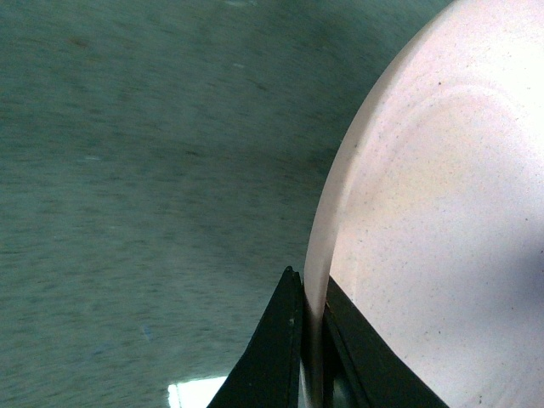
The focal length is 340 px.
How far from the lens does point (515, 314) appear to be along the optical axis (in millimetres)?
161

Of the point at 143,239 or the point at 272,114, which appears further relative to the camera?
the point at 272,114

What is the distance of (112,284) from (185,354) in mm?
61

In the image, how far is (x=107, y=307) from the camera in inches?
7.40

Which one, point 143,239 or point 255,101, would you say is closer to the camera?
point 143,239

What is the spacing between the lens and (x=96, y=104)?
0.190m

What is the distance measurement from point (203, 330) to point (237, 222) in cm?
7.0

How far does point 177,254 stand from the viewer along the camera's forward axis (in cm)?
20.5

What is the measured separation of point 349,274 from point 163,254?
0.407 ft

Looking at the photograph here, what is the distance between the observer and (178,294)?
0.671ft

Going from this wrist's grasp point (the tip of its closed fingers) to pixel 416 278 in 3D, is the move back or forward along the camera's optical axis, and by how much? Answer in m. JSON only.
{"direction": "forward", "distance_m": 0.029}

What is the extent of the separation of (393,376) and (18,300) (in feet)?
0.612

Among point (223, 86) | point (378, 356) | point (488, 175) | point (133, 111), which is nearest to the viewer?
point (378, 356)

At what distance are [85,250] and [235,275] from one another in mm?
88

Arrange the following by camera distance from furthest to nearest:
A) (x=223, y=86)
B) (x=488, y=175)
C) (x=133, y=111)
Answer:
(x=223, y=86), (x=133, y=111), (x=488, y=175)

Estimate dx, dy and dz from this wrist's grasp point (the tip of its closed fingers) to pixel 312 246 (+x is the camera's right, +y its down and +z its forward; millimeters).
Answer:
(1, -12, -16)

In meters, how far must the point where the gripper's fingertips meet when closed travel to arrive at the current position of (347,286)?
0.025

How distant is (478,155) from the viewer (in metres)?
0.144

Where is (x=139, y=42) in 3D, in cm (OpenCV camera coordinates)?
(-8.0, -10.0, 20.3)

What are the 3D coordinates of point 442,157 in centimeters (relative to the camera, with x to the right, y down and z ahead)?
(6.8, -2.1, 13.5)

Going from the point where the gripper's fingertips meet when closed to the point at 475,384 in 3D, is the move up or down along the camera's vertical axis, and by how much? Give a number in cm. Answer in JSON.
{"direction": "down", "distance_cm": 5.8}

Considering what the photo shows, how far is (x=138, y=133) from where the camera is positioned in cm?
19.9

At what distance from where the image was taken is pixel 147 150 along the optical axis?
20.0 cm

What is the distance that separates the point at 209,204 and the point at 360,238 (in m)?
0.120

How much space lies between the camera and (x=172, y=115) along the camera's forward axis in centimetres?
20.8

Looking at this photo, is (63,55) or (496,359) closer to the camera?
(496,359)

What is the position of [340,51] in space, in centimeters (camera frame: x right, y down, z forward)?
(5.4, -12.3, 26.4)
